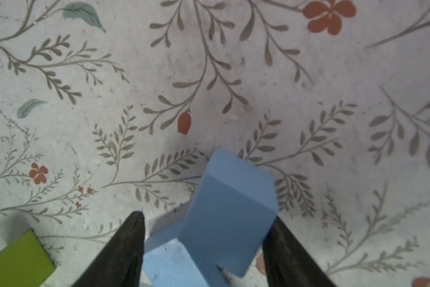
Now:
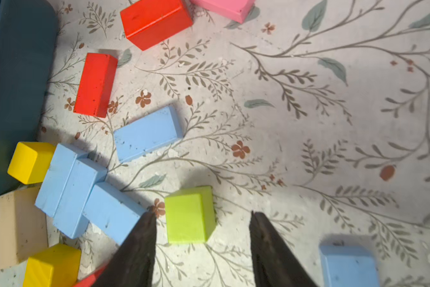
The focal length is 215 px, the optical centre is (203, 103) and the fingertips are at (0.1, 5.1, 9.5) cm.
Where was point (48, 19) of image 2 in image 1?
out of view
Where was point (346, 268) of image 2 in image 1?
[161, 260]
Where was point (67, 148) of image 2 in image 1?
out of view
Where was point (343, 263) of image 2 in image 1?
[157, 256]
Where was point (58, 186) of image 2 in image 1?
out of view
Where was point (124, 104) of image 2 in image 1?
out of view
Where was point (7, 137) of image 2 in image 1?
out of view
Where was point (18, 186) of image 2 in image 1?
out of view
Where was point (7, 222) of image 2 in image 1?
out of view
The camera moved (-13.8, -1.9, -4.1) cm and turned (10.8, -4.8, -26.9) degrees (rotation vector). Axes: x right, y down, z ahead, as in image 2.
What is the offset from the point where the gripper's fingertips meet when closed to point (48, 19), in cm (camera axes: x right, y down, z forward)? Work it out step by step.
Match in image 1: out of view, so can't triangulate
Estimated depth: about 24.2 cm
Right of the camera: about -17.5 cm
Down from the camera: about -8.8 cm
Offset = (right, down, depth) - fingertips = (-17.5, -8.8, 24.2) - (0.1, 5.1, 9.5) = (-17.6, -13.9, 14.7) cm
If I closed now, would that point be between the fingertips? no
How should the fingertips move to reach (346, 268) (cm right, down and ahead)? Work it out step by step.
Match in image 1: (161, 260)
Lens distortion: small
Corrected for the turn = (161, 260) rotated by (-10.8, 4.8, 26.9) degrees = (89, 286)
Disparity in x = 89 - 346 = -257 px
Pixels from centre = 89 - 203 = -114 px
Depth = (focal length * move right - pixels from centre * move ahead) / disparity = (215 * (-13.8) - (-114) * (-4.1)) / (-257) = (-2967 - 467.4) / (-257) = -3434.4 / (-257) = 13.4 cm
Right of the camera: about 9.0 cm
Down from the camera: about 9.6 cm
Offset = (right, down, depth) - fingertips = (9.0, 9.6, 13.4) - (0.1, 5.1, 9.5) = (8.9, 4.5, 3.9) cm
If I closed now, would that point be between the fingertips? no
